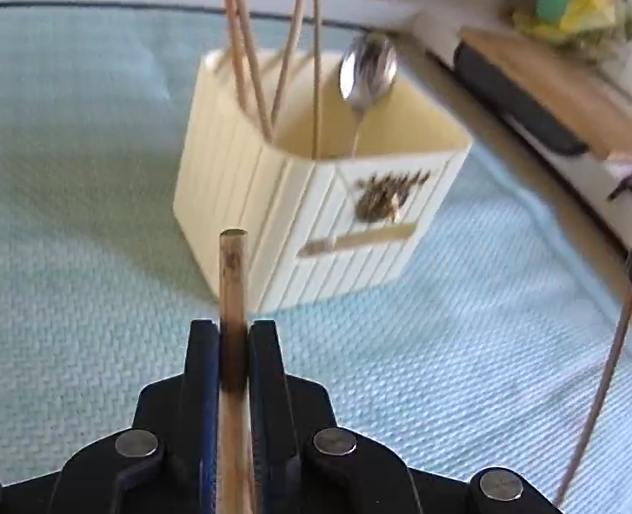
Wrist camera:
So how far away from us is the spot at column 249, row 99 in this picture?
36.4 cm.
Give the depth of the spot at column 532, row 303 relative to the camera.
45.8 cm.
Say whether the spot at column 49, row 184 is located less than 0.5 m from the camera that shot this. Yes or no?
Yes.
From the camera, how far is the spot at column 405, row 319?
39.3 cm.
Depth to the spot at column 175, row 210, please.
38.8 cm.
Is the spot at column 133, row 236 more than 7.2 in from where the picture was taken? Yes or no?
Yes.
